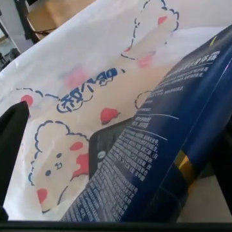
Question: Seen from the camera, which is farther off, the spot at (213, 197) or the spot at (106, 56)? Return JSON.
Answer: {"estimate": "spot at (106, 56)"}

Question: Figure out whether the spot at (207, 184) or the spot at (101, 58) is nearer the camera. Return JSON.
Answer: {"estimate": "spot at (207, 184)"}

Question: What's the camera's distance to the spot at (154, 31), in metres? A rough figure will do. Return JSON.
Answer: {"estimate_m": 0.18}

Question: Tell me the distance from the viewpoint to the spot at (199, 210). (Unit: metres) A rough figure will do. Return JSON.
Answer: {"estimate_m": 0.14}

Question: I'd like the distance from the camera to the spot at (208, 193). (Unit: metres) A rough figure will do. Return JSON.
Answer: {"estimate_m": 0.15}

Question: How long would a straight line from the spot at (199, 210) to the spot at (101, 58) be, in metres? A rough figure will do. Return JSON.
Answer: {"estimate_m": 0.14}

